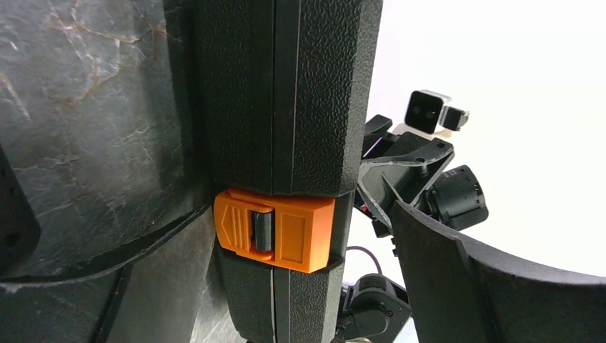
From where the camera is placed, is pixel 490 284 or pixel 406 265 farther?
pixel 406 265

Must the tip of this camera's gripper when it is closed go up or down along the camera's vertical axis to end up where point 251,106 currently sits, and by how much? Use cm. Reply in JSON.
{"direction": "up", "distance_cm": 4.4}

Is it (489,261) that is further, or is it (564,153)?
(564,153)

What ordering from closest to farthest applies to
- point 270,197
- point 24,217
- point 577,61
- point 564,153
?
point 24,217, point 270,197, point 577,61, point 564,153

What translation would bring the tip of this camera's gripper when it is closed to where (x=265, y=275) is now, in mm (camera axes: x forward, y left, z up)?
(5, 19, -33)

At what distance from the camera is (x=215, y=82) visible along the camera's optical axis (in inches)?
4.76

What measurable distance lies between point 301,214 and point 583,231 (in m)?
0.710

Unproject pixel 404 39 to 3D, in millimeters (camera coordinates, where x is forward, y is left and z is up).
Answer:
(545, -171, 236)

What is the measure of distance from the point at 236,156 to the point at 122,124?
42 mm

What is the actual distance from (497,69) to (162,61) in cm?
57.6

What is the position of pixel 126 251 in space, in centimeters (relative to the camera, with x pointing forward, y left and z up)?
(8.8, 5.2, -2.2)

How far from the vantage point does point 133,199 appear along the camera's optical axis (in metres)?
0.117

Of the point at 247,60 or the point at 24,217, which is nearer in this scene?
the point at 24,217

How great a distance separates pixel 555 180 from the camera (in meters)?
0.569

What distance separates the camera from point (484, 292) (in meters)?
0.073

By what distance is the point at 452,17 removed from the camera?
51.7 cm

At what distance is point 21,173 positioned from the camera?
0.079 metres

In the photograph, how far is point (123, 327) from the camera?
74mm

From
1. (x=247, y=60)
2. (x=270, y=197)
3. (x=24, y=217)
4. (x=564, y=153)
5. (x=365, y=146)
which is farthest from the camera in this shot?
(x=564, y=153)

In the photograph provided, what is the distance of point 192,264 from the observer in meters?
0.118

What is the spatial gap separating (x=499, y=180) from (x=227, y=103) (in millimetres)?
621

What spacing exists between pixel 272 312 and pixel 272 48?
13.2cm

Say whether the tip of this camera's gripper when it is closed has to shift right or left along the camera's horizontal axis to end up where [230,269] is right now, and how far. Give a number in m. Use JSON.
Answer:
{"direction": "left", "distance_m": 0.040}

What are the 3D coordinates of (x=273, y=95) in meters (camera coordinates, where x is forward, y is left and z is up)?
(0.114, 0.013, 0.029)

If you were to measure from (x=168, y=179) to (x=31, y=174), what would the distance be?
0.055m

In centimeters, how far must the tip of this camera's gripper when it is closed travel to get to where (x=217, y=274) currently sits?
8.6

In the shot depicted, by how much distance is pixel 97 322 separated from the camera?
6.5 cm
